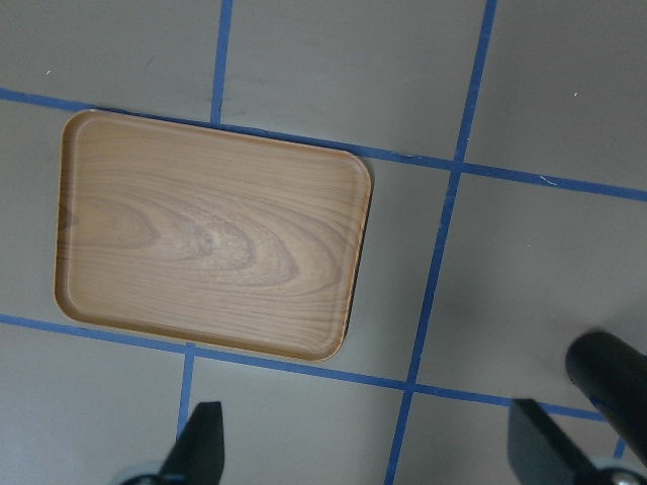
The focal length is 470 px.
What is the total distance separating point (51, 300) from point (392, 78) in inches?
16.87

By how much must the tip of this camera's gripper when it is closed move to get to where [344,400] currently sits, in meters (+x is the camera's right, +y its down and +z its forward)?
(0.008, 0.116, 0.358)

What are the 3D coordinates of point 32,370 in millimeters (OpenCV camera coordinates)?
(-330, 142, 526)

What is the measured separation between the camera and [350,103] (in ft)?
1.499

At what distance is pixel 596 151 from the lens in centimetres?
45.6

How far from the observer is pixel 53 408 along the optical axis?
1.755 ft

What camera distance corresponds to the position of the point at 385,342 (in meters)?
0.503

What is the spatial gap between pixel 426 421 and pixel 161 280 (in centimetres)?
32.8

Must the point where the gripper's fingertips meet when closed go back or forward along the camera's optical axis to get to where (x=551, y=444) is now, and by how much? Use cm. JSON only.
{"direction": "back", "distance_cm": 4.2}

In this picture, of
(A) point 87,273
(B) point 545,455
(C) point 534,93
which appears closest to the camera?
(B) point 545,455

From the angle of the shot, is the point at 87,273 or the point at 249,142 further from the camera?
the point at 87,273

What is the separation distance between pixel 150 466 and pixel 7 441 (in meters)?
0.171

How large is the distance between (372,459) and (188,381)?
0.225 m

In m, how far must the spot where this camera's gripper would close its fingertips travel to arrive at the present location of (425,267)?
0.339

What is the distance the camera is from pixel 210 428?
0.441ft

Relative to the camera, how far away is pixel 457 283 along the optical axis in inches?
19.20

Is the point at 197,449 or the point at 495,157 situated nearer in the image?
the point at 197,449

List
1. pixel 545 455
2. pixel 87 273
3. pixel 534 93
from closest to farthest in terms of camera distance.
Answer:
pixel 545 455 < pixel 534 93 < pixel 87 273

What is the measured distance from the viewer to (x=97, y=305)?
1.660ft

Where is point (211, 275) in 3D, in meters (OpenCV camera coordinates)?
(-0.121, 0.033, 0.495)

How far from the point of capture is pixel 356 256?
1.586 feet

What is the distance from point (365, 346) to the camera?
1.657 feet

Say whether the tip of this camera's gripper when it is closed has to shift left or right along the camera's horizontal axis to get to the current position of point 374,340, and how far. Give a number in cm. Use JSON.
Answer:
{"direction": "right", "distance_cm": 3.9}

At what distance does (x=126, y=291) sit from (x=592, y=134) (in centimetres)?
49.9

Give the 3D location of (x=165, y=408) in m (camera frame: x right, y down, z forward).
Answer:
(-0.182, 0.186, 0.529)

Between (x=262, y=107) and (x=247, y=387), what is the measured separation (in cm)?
30.0

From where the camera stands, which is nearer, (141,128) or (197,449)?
(197,449)
